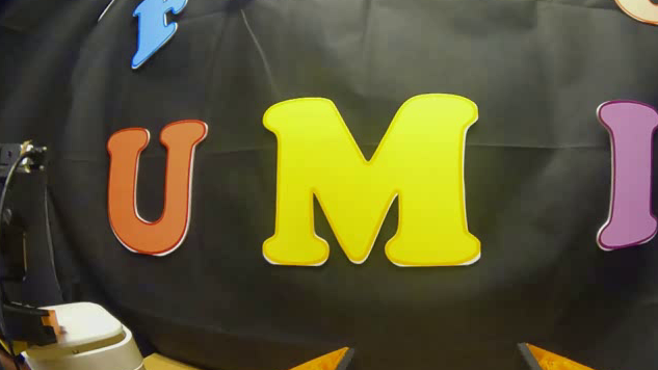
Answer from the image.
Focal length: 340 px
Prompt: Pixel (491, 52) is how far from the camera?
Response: 48.2 centimetres.

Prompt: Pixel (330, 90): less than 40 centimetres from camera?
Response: No.

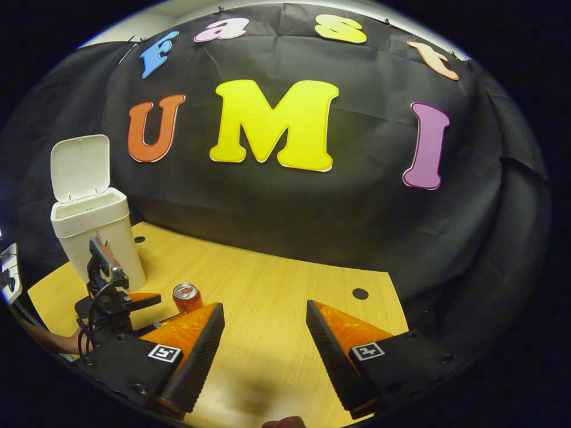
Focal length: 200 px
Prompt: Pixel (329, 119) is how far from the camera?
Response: 42.6 centimetres.

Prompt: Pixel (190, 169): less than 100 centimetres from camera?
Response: Yes.

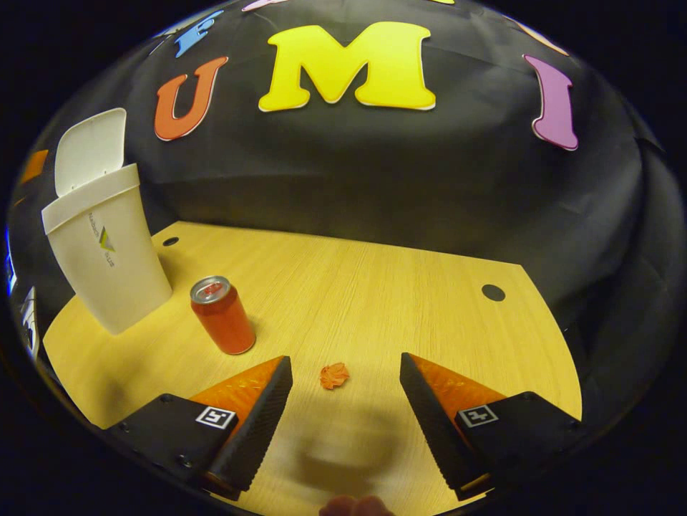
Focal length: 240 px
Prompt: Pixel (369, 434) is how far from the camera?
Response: 17.4 centimetres.

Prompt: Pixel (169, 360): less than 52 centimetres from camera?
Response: Yes.

